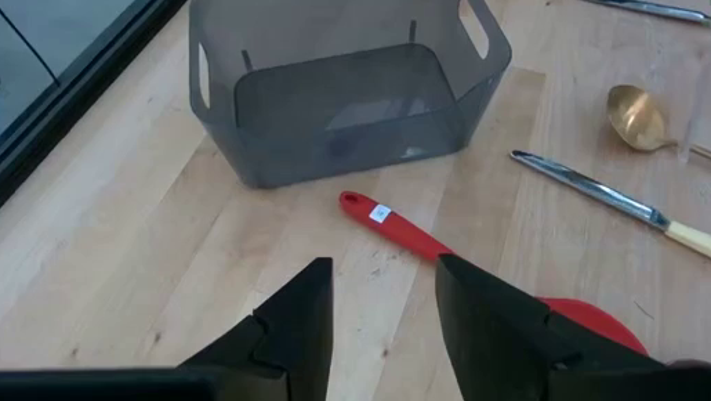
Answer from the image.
> What's the distance from my viewpoint to the point at [289, 264]? [centimetres] Digits only.
28.9
> Say which is more distant from the camera: the point at [557, 126] or the point at [604, 368].
point at [557, 126]
> If you measured from the camera, would the point at [301, 46] or the point at [406, 358] be closer?
point at [406, 358]
